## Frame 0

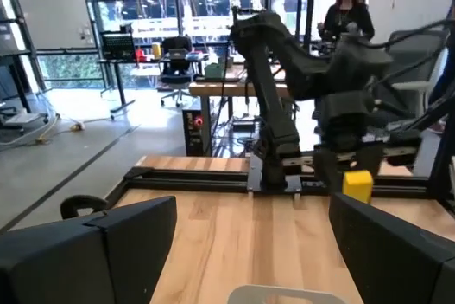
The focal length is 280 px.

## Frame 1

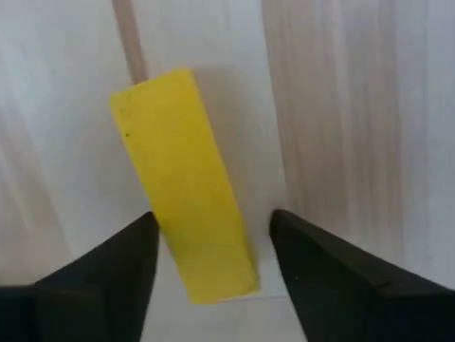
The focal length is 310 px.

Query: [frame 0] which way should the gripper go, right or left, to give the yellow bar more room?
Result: left
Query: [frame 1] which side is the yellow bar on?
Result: left
